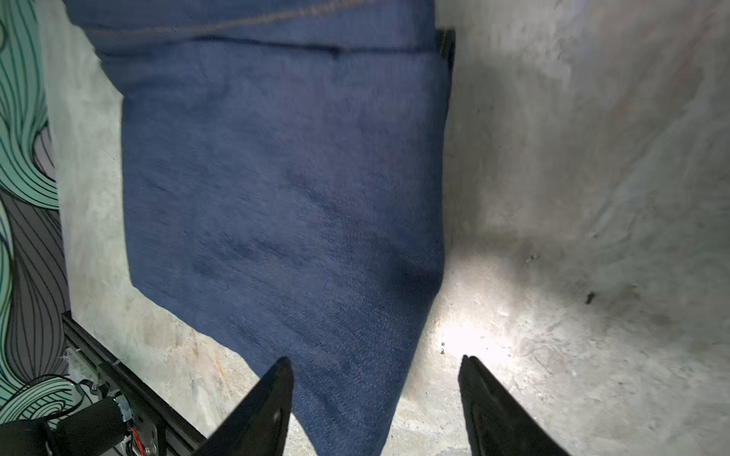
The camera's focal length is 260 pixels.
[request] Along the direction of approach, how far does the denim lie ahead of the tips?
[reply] 8.3 cm along the approach axis.
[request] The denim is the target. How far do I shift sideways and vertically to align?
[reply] About 4.6 cm left and 7.5 cm up.
